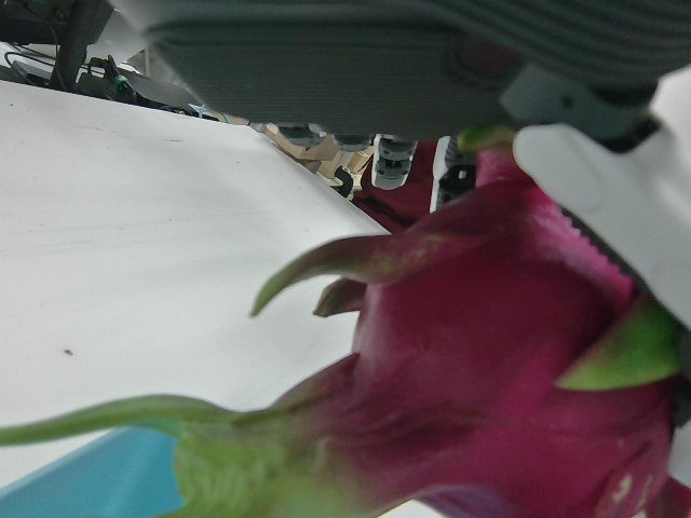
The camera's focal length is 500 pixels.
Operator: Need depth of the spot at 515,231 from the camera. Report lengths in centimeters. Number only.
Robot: 11
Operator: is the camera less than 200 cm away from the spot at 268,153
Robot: Yep.
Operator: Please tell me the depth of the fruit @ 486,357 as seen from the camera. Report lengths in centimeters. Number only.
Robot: 10
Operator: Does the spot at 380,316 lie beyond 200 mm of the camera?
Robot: Nope.
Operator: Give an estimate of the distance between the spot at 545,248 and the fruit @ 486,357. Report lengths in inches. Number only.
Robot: 1
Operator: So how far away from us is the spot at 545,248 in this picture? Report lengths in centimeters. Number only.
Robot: 10
